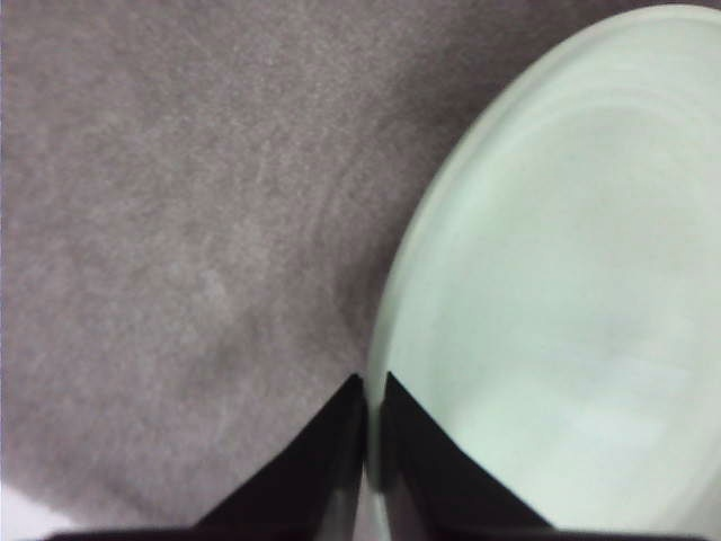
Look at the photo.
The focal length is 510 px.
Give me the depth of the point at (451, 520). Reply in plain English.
Along the camera's viewing axis, the point at (451, 520) is 0.065 m out.
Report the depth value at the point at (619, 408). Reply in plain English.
From the lens, the point at (619, 408) is about 0.176 m away.
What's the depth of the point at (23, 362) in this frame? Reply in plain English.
Relative to the camera, the point at (23, 362) sits at a depth of 0.157 m.
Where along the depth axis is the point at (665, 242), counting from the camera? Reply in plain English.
The z-distance from the camera to the point at (665, 242) is 0.172 m.
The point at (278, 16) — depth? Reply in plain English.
The point at (278, 16) is at a depth of 0.155 m.
